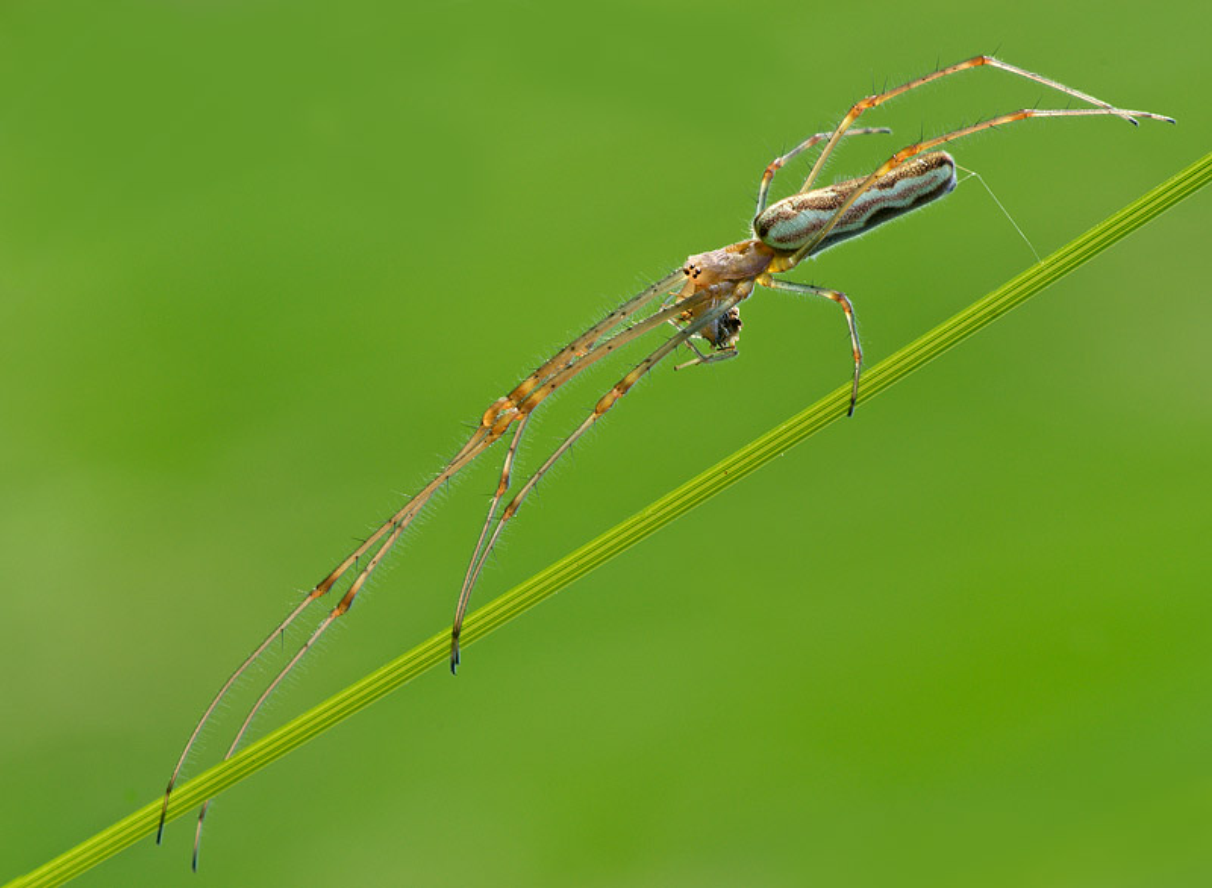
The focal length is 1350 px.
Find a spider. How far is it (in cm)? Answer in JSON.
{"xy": [694, 314], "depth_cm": 4.7}
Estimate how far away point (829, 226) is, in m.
0.045
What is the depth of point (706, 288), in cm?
4.7
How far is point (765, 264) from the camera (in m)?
0.047
